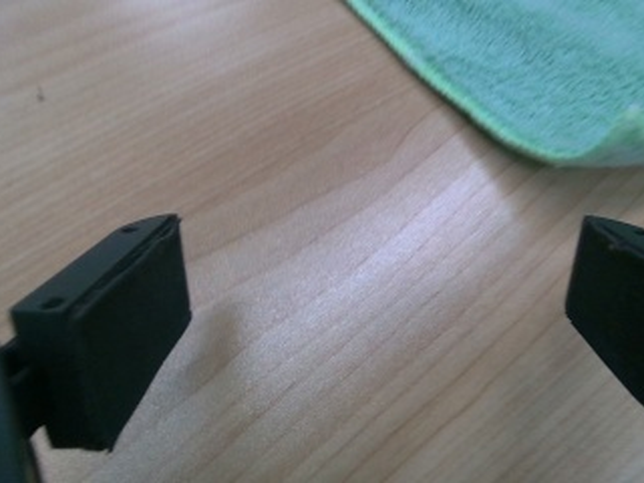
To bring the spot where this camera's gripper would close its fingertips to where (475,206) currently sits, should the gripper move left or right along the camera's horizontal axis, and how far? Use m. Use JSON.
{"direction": "right", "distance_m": 0.034}

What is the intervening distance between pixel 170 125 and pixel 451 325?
0.106m

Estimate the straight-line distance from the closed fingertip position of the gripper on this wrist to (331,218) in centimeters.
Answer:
2.3

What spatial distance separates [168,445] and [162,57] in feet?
0.411

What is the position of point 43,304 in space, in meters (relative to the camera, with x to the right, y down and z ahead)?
(-0.039, 0.009, 0.064)

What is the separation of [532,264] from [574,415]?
1.59 inches

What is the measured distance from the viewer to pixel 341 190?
132 millimetres

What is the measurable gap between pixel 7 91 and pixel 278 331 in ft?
0.406

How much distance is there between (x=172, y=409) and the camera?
108mm

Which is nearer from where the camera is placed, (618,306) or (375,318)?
(618,306)

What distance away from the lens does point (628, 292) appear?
7.5 centimetres

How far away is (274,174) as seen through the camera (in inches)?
5.31

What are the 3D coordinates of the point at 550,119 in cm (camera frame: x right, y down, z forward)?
(7.6, -4.1, 14.1)

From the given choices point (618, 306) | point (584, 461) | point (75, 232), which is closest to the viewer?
point (618, 306)

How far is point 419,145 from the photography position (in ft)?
0.452

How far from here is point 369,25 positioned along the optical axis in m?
0.161

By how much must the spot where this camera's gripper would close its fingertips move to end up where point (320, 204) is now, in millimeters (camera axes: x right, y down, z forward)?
(-12, -6, 23)

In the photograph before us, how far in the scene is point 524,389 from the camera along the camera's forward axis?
0.350 ft

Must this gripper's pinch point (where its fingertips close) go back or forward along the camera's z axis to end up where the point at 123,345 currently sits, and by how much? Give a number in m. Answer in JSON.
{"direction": "back", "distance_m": 0.033}

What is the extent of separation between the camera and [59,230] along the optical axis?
12.9cm

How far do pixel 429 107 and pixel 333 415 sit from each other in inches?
3.96

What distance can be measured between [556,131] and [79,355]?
0.144 meters

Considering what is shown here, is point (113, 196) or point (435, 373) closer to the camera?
point (435, 373)

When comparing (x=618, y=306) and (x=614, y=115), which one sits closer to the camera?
(x=618, y=306)

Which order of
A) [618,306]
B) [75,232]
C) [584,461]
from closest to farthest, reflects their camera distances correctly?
[618,306] < [584,461] < [75,232]

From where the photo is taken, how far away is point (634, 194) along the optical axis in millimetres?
128

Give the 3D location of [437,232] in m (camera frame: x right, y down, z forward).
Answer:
(0.034, -0.003, 0.125)
